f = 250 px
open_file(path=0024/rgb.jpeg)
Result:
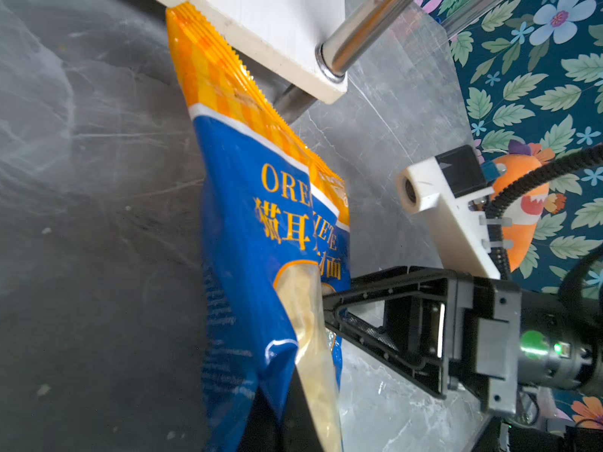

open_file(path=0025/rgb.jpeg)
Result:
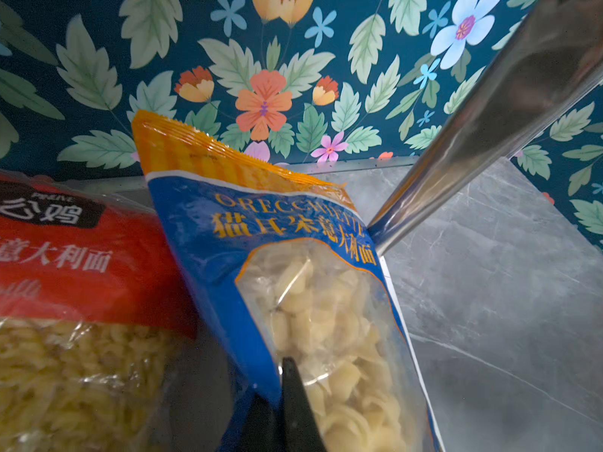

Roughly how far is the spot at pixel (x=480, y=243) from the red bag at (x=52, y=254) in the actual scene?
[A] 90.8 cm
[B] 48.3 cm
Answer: [B] 48.3 cm
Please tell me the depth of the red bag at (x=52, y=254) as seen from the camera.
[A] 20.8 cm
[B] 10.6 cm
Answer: [B] 10.6 cm
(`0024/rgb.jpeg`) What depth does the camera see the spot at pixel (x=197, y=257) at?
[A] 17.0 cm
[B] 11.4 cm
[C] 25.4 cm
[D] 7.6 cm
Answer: [A] 17.0 cm
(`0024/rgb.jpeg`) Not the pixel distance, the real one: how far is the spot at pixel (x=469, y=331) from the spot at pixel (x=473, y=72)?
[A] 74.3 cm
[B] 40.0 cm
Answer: [A] 74.3 cm
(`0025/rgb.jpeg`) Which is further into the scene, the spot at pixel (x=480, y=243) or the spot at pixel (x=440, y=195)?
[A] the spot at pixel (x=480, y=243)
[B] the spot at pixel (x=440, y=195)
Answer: [A] the spot at pixel (x=480, y=243)
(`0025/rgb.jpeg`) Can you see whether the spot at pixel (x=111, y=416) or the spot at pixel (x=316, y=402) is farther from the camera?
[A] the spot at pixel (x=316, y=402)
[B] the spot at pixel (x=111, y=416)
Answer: [B] the spot at pixel (x=111, y=416)
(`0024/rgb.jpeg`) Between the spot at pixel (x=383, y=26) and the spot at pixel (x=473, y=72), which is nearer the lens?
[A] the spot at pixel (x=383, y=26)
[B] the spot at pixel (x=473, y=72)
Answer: [A] the spot at pixel (x=383, y=26)
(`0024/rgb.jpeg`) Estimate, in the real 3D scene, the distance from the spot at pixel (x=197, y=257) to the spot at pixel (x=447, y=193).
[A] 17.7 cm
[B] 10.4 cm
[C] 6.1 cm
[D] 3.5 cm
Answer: [A] 17.7 cm
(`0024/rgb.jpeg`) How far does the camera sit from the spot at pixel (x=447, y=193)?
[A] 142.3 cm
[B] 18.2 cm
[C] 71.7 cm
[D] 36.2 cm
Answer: [B] 18.2 cm
